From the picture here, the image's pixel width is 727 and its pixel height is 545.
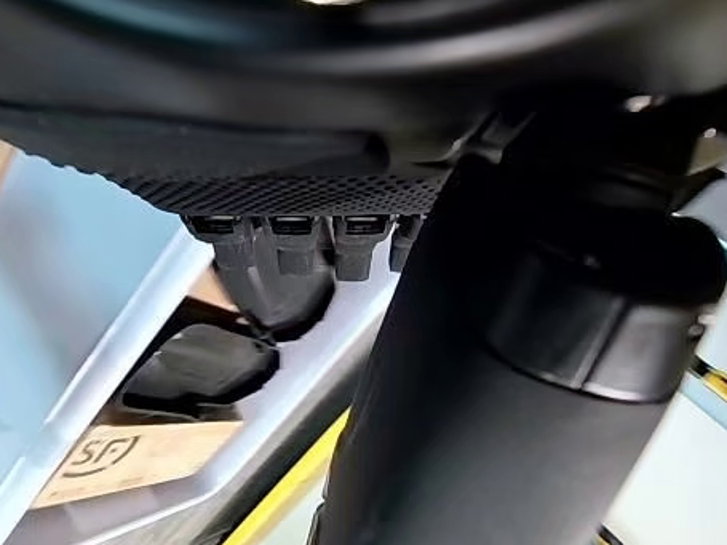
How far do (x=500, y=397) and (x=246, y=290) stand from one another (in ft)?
1.537

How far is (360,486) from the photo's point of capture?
0.213ft

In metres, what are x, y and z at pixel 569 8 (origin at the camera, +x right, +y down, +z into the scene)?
(0.016, -0.021, 0.042)

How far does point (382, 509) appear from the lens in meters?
0.062

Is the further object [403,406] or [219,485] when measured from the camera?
[219,485]

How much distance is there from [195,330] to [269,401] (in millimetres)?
284

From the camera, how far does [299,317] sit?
2.032ft

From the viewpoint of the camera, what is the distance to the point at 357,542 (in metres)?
0.066

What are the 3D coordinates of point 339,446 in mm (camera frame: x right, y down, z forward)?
(-4, 27, 73)

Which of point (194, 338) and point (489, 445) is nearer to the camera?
point (489, 445)

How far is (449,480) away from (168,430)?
56.7 centimetres

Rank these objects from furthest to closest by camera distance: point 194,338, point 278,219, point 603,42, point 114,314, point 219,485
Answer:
1. point 219,485
2. point 194,338
3. point 114,314
4. point 278,219
5. point 603,42

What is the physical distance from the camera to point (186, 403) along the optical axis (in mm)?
557

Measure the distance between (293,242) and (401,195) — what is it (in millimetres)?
70

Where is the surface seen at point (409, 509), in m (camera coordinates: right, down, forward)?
(0.006, 0.030, 0.060)

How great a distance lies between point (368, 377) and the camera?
68 millimetres

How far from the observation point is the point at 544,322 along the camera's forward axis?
1.91 inches

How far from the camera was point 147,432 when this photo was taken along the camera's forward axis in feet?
1.694

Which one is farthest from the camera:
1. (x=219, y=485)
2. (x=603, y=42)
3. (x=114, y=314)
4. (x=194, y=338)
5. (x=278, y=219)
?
(x=219, y=485)

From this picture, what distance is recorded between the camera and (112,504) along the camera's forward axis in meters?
0.566

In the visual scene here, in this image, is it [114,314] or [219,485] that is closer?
[114,314]

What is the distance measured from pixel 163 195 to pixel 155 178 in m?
0.021

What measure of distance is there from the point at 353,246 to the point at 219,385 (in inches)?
19.48
